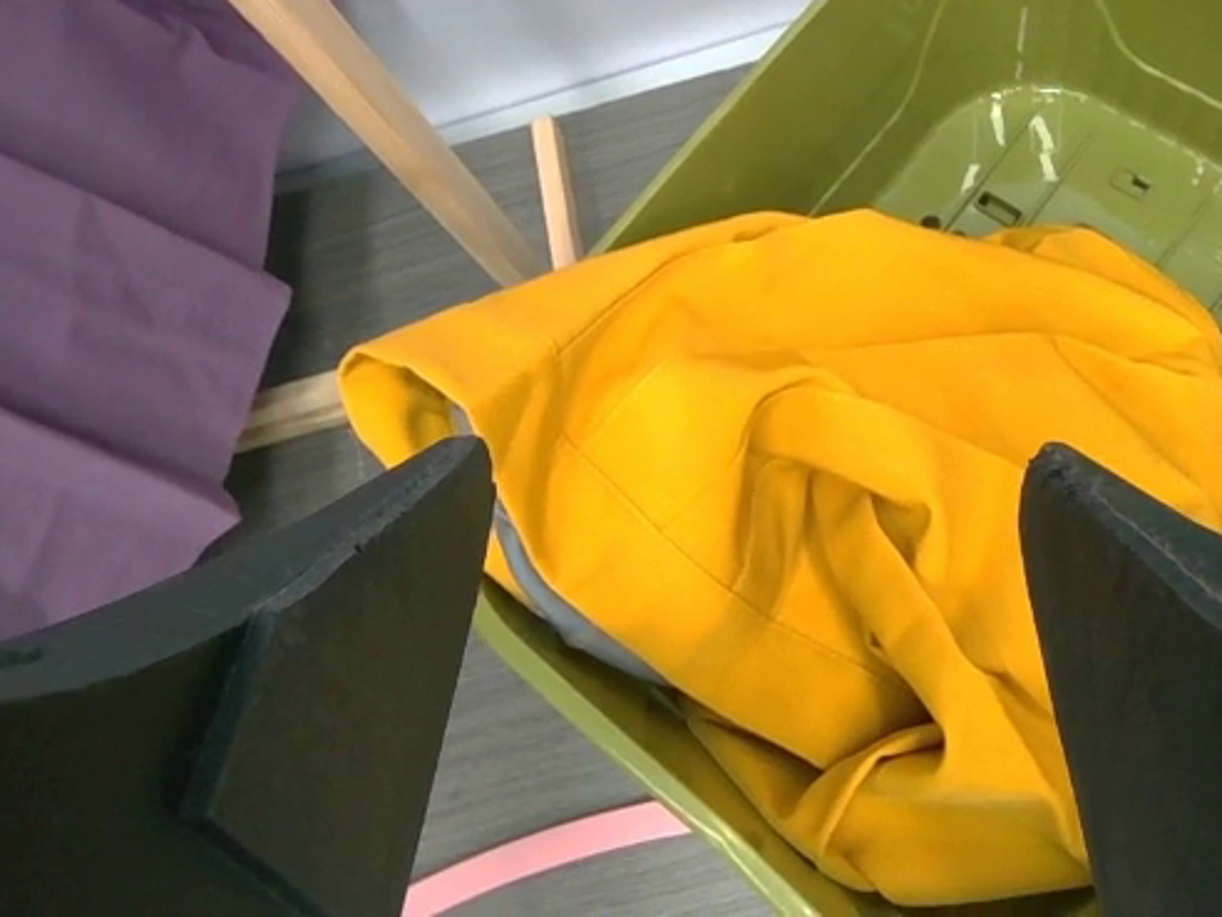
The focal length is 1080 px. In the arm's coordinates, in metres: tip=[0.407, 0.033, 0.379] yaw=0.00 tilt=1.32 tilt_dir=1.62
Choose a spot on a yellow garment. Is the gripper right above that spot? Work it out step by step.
Yellow garment: pixel (763, 396)
Where the gripper would land: (887, 697)
Error right in the picture ≈ -0.031 m
Error up in the picture ≈ 0.087 m
Picture right, in the arm's axes = (cos(yaw), sin(yaw)) = (cos(0.00), sin(0.00)) = (1.000, 0.000)
Picture up, in the arm's axes = (-sin(yaw), cos(yaw)) = (0.000, 1.000)
Move = error right × picture right + error up × picture up = -0.031 × (1.000, 0.000) + 0.087 × (0.000, 1.000) = (-0.031, 0.087) m
Goal = tip + move = (0.407, 0.033) + (-0.031, 0.087) = (0.376, 0.120) m
Distance to move = √((-0.031)² + 0.087²) = 0.092 m
Lined up (within 0.02 m)? 0.092 ≥ 0.02, so no
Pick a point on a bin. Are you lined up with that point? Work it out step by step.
Bin: pixel (1101, 53)
Where the gripper would land: (887, 697)
Error right in the picture ≈ 0.116 m
Error up in the picture ≈ 0.293 m
Picture right, in the arm's axes = (cos(yaw), sin(yaw)) = (cos(0.00), sin(0.00)) = (1.000, 0.000)
Picture up, in the arm's axes = (-sin(yaw), cos(yaw)) = (0.000, 1.000)
Move = error right × picture right + error up × picture up = 0.116 × (1.000, 0.000) + 0.293 × (0.000, 1.000) = (0.116, 0.293) m
Goal = tip + move = (0.407, 0.033) + (0.116, 0.293) = (0.523, 0.326) m
Distance to move = √(0.116² + 0.293²) = 0.315 m
Lined up (within 0.02 m)? 0.315 ≥ 0.02, so no
